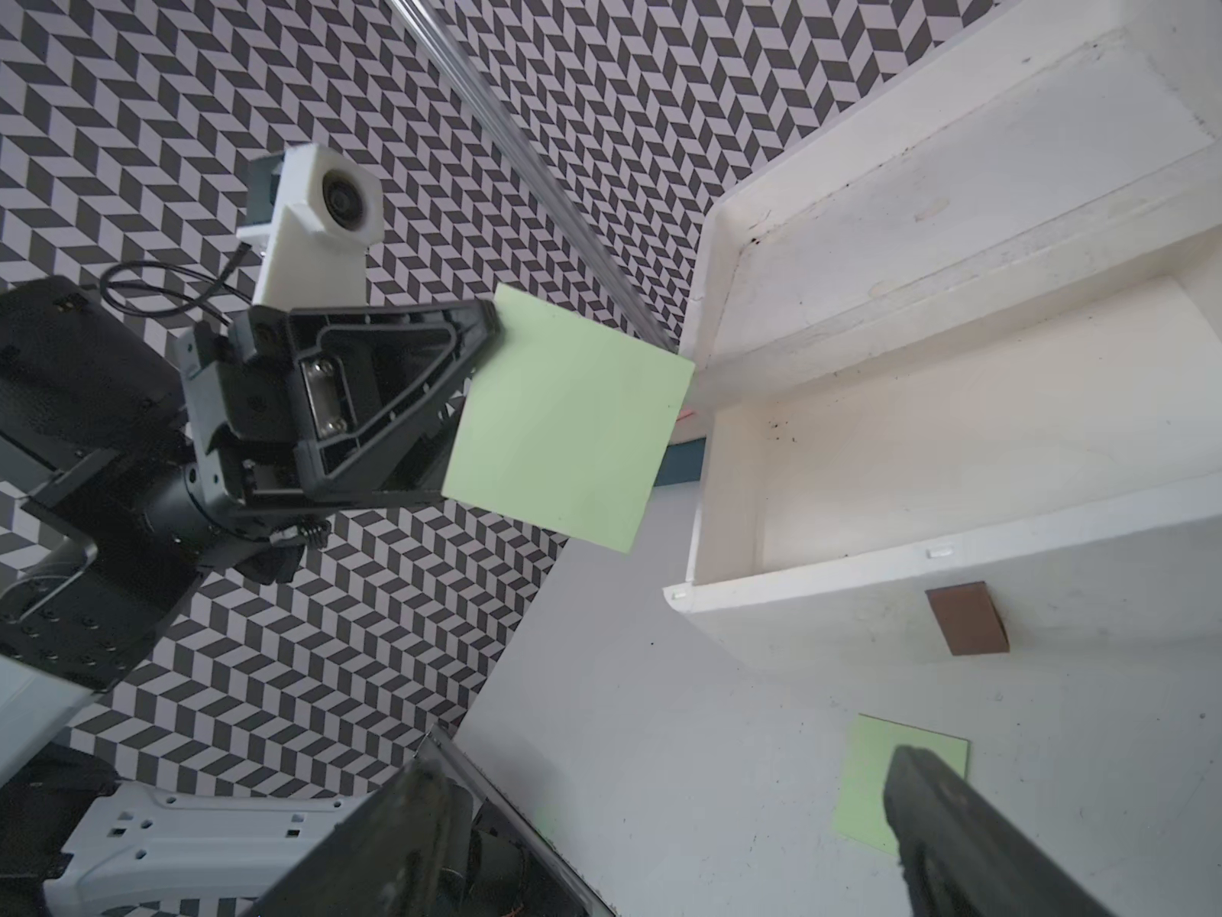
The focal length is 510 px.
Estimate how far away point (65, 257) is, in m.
0.501
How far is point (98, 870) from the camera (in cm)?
32.6
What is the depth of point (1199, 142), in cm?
19.8
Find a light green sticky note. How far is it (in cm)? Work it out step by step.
Pixel: (577, 393)
Endpoints: (470, 388), (663, 453)
Apparent size = √((663 − 470)² + (453 − 388)²) = 204 px
Actual size ≈ 7.5 cm
Depth = focal length × actual size / apparent size = 510 × 7.5 / 204 = 18.8 cm
